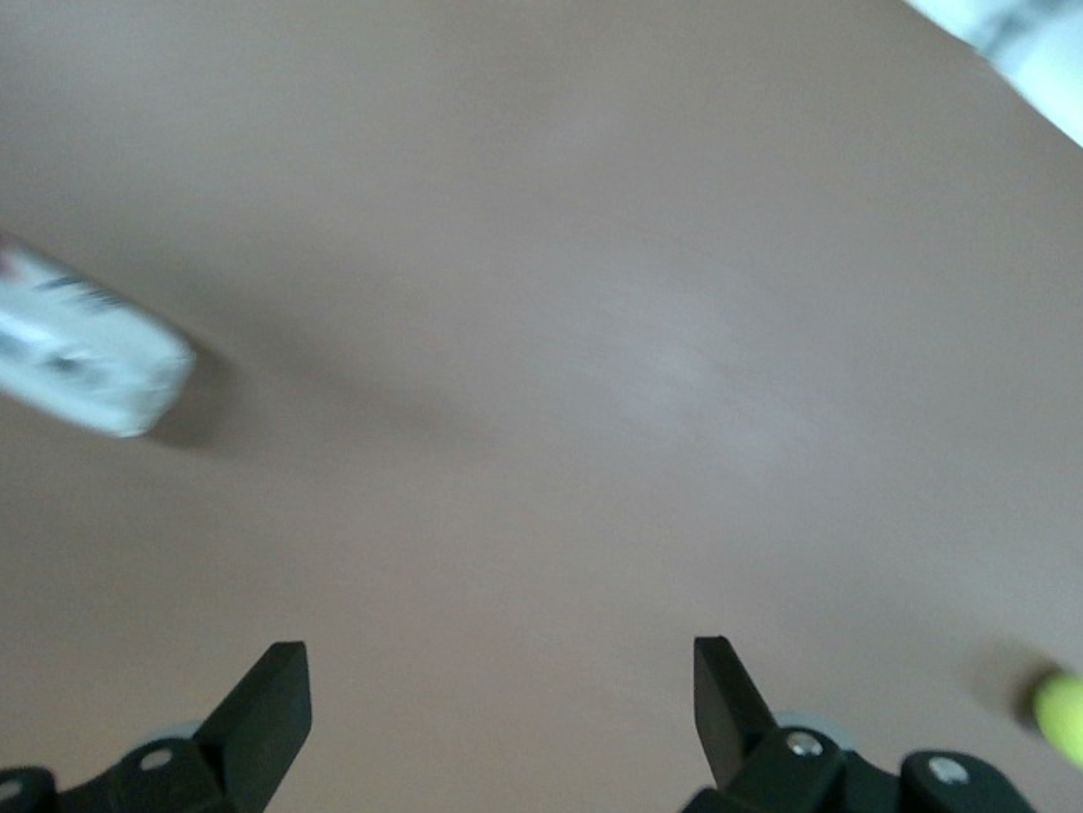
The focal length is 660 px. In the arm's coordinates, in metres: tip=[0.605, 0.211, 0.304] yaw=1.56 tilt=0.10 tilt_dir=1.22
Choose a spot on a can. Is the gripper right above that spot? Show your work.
Can: at (95, 356)
Where the gripper would land: (484, 429)
Gap right in the picture ≈ -0.218 m
Gap up in the picture ≈ 0.061 m
Picture right, in the arm's axes = (cos(yaw), sin(yaw)) = (cos(1.56), sin(1.56)) = (0.011, 1.000)
Picture up, in the arm's axes = (-sin(yaw), cos(yaw)) = (-1.000, 0.011)
Move = gap right * picture right + gap up * picture up = -0.218 * (0.011, 1.000) + 0.061 * (-1.000, 0.011) = (-0.063, -0.217) m
Target = tip + move = (0.605, 0.211) + (-0.063, -0.217) = (0.542, -0.006) m
Length of the move = sqrt((-0.063)^2 + (-0.217)^2) = 0.226 m
Lined up (within 0.02 m)? 0.226 >= 0.02, so no
